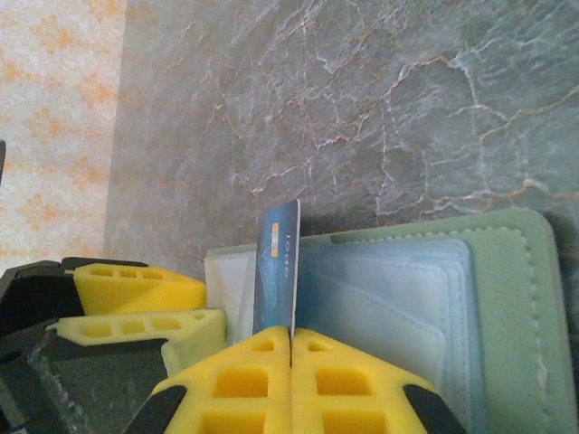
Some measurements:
Q: Give me the depth of the point at (520,121). Report lengths in meters.
A: 0.07
Q: Between the point at (413,260) and the point at (137,277), which is further from where the shot was taken?
A: point at (137,277)
Q: Report the depth value at the point at (543,146). Report lengths in meters.
A: 0.06
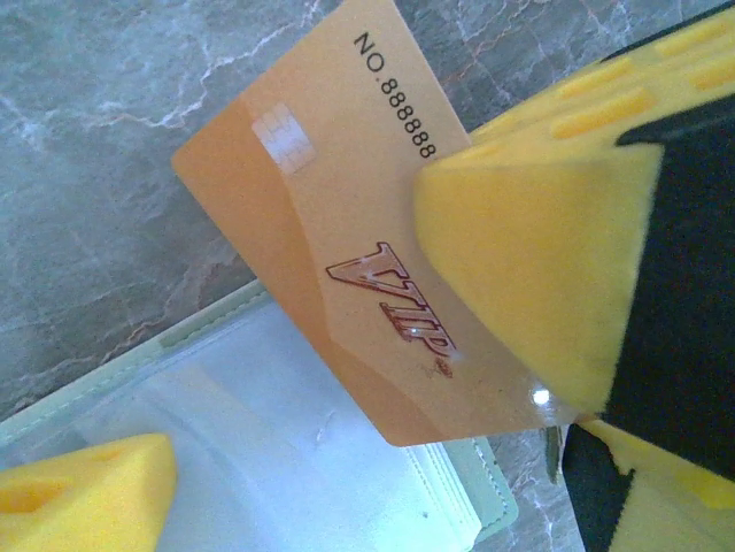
Q: Give me the depth of the point at (655,52). Report lengths in meters.
A: 0.06
Q: Between the point at (303,21) and the point at (38,485), which is further from where the shot was taken?
A: point at (303,21)
Q: Report the depth value at the point at (218,84). Report lengths in meters.
A: 0.10
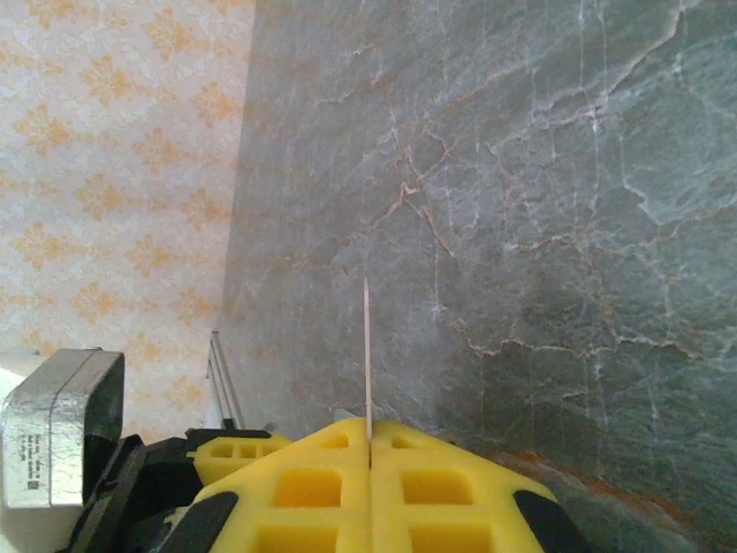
Q: Give me the depth of the point at (587,470). Report lengths in meters.
A: 0.10
Q: Between the point at (487,188) and the point at (89,195), which is further from where the shot was taken?
A: point at (89,195)
Q: Report the depth value at the point at (699,293). Report lengths in meters.
A: 0.08
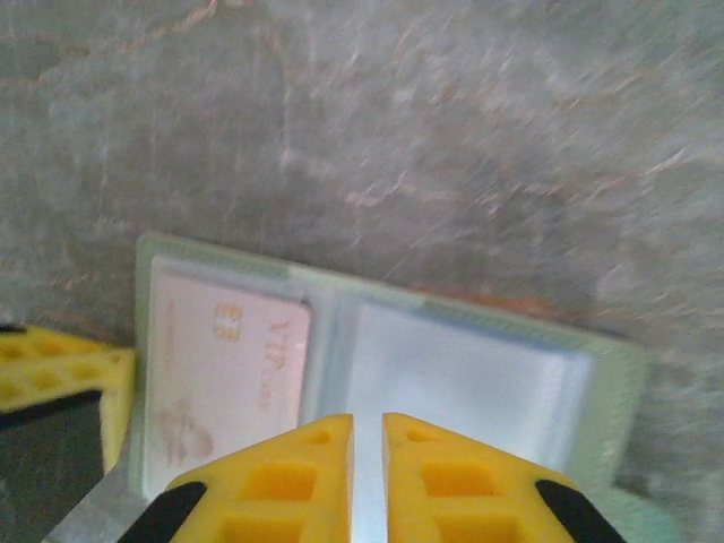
Q: Give me the depth of the point at (215,308). Report lengths in meters.
A: 0.15
Q: Between the point at (618,234) and the point at (153,195), which is further from where the shot was taken?
A: point at (153,195)
Q: Report the depth value at the point at (671,348). Report lengths in meters.
A: 0.11
